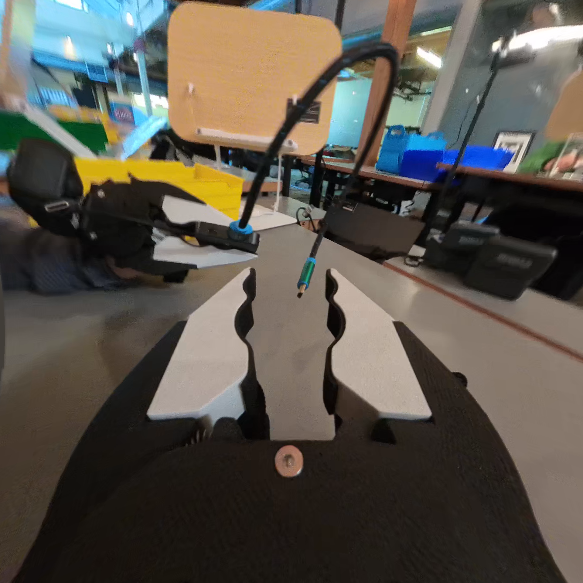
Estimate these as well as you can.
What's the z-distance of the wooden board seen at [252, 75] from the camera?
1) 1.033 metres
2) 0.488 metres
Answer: 2)
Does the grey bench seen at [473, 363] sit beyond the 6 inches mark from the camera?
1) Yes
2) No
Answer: 1)
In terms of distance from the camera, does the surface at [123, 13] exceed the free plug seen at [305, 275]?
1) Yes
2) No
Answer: 1)
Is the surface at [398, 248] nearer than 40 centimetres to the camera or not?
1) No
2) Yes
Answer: 1)
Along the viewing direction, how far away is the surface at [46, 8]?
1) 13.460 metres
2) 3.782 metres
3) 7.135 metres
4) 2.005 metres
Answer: 2)
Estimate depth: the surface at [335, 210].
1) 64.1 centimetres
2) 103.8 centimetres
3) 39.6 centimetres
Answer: 1)
